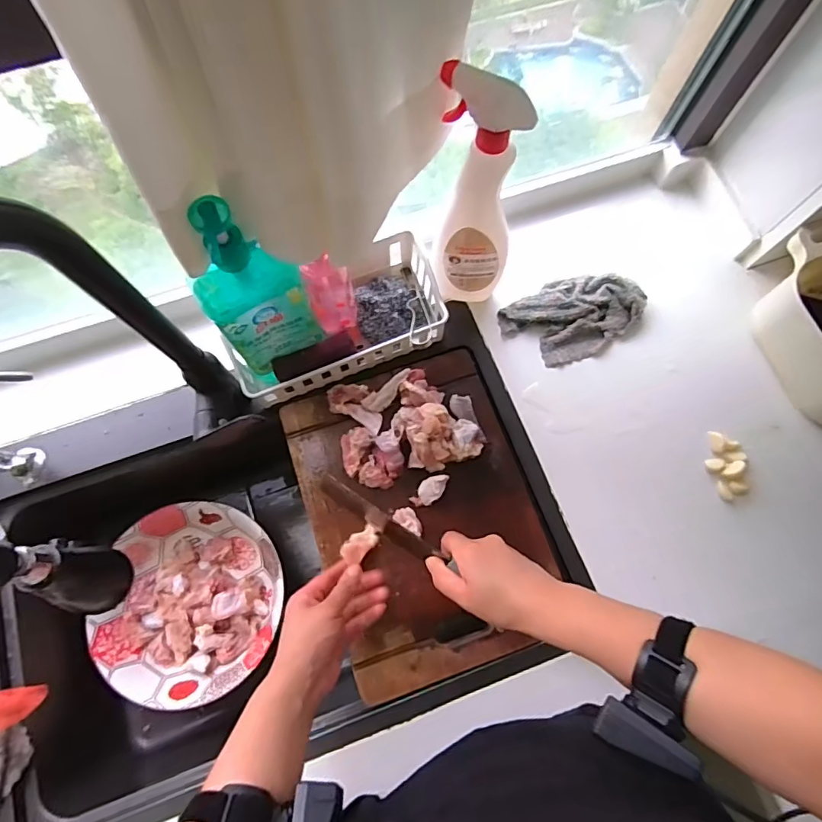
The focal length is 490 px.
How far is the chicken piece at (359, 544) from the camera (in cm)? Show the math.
Edge pixels: (374, 527), (345, 561)
True size ~ 5.2 cm
Size in pixels = sqrt((374 - 345)**2 + (561 - 527)**2) = 45 px
Depth = focal length * true size / size in pixels = 490 * 5.2 / 45 = 56.6 cm
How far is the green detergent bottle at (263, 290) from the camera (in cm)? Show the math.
Edge pixels: (189, 205), (304, 349)
True size ~ 19.1 cm
Size in pixels = sqrt((304 - 189)**2 + (349 - 205)**2) = 184 px
Depth = focal length * true size / size in pixels = 490 * 19.1 / 184 = 50.9 cm
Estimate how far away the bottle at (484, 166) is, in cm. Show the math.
Edge pixels: (481, 68), (477, 303)
True size ~ 25.4 cm
Size in pixels = sqrt((481 - 477)**2 + (303 - 68)**2) = 235 px
Depth = focal length * true size / size in pixels = 490 * 25.4 / 235 = 53.0 cm
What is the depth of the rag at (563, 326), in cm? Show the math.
Edge pixels: (501, 335), (643, 292)
True size ~ 19.8 cm
Size in pixels = sqrt((643 - 501)**2 + (335 - 292)**2) = 148 px
Depth = focal length * true size / size in pixels = 490 * 19.8 / 148 = 65.6 cm
